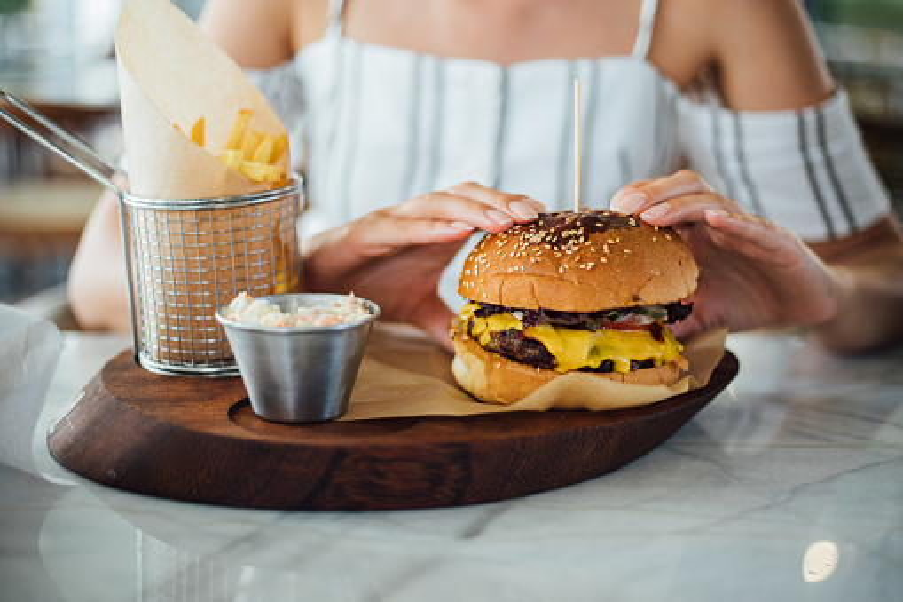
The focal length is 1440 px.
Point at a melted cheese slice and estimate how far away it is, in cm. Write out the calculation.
Pixel: (581, 341)
Endpoints: (462, 320), (680, 356)
Size in the image = √((680 - 462)² + (356 - 320)²) = 221 px
Physical size ≈ 10.5 cm
Depth = focal length · physical size / size in the image = 1440 · 10.5 / 221 = 68.4 cm
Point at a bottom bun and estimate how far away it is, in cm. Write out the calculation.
Pixel: (526, 377)
Endpoints: (453, 370), (676, 380)
Size in the image = √((676 - 453)² + (380 - 370)²) = 223 px
Physical size ≈ 10.5 cm
Depth = focal length · physical size / size in the image = 1440 · 10.5 / 223 = 67.8 cm
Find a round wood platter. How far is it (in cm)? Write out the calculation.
Pixel: (341, 453)
Endpoints: (48, 443), (692, 416)
Size in the image = √((692 - 48)² + (443 - 416)²) = 645 px
Physical size ≈ 27.6 cm
Depth = focal length · physical size / size in the image = 1440 · 27.6 / 645 = 61.6 cm
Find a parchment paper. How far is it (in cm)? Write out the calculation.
Pixel: (437, 391)
Endpoints: (355, 384), (706, 380)
Size in the image = √((706 - 355)² + (384 - 380)²) = 351 px
Physical size ≈ 16.8 cm
Depth = focal length · physical size / size in the image = 1440 · 16.8 / 351 = 68.9 cm
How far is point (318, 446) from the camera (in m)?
0.599
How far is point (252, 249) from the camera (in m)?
0.687
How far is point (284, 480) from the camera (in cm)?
60.5
